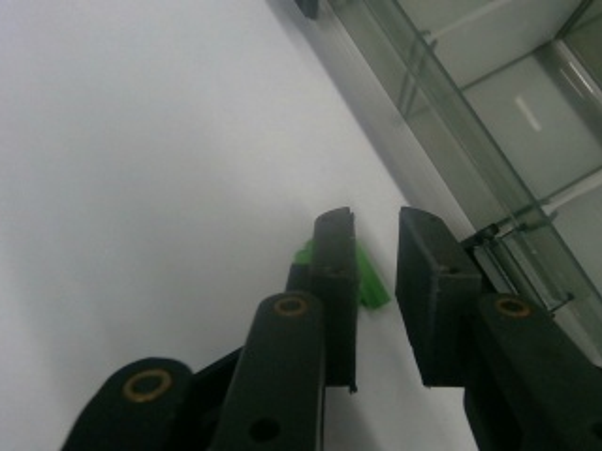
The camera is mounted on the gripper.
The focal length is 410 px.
What is the depth value of the surface at column 433, row 414?
Answer:
117 mm.
What's the distance to the surface at column 36, row 431 from the camera position?
Answer:
129 mm.
How far is the surface at column 168, row 312 from where the picture was taken?
Answer:
132 mm.
Which one is more distant from the lens: the surface at column 380, row 121 or the surface at column 508, row 275?
Answer:
The surface at column 380, row 121.
In this picture, how far from the camera is the surface at column 332, row 211?
Answer:
128 mm.
What distance separates the surface at column 433, row 414 from the surface at column 527, row 200?
Answer:
70 mm.
